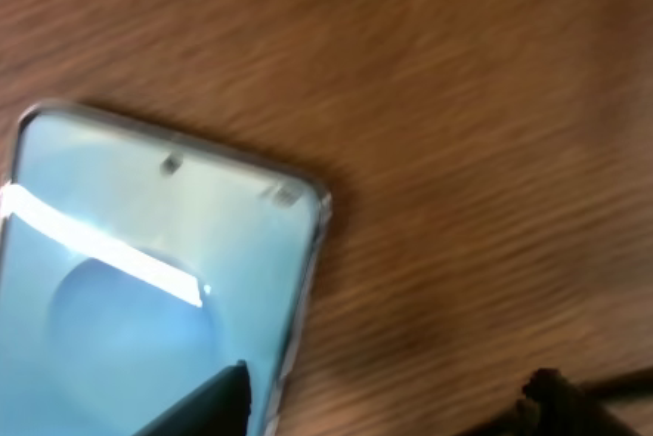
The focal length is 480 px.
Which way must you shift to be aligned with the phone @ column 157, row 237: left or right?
left
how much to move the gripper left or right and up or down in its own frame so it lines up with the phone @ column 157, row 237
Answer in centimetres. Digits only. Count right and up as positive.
[-5.2, 2.2]
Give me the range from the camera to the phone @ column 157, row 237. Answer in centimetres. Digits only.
10.6
